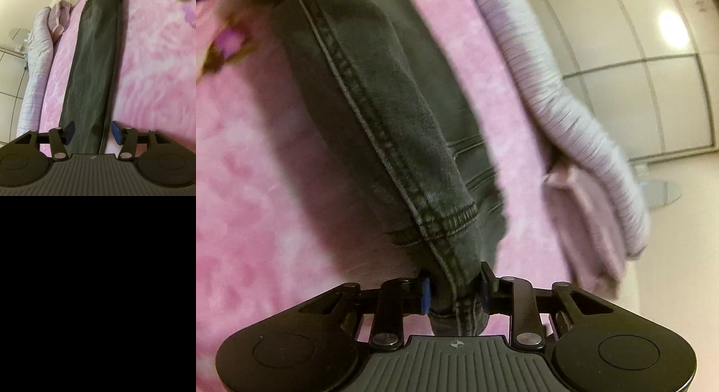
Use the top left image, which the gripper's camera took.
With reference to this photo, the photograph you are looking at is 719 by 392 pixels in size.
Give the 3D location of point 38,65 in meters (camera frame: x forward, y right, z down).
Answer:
(0.691, -0.417, -0.229)

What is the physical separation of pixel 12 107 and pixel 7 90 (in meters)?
0.331

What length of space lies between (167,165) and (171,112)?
0.237ft

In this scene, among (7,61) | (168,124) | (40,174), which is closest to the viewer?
(40,174)

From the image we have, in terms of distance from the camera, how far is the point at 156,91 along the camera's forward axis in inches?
4.85

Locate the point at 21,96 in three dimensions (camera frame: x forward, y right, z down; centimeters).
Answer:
(166.8, -134.3, -2.0)

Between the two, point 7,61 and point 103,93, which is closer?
point 103,93

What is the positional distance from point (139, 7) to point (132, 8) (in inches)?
0.91

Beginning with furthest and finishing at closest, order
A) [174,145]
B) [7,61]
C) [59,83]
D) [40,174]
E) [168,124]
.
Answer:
[7,61]
[59,83]
[168,124]
[174,145]
[40,174]

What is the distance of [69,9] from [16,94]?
1.612 meters

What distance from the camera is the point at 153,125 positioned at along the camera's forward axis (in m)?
0.117

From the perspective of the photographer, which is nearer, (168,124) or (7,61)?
(168,124)

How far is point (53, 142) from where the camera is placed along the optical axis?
0.251 feet

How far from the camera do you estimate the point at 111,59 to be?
18.4 cm

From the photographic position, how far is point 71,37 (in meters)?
0.564

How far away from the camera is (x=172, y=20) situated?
0.110 m

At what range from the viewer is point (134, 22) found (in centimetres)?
17.5

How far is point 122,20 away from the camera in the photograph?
205mm

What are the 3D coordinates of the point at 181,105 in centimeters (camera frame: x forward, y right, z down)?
(9.3, 8.8, 0.8)

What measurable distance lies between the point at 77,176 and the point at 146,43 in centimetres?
17.9

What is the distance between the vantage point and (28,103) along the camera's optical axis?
588mm

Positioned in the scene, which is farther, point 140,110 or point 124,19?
point 124,19

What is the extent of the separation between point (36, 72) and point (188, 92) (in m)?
0.782
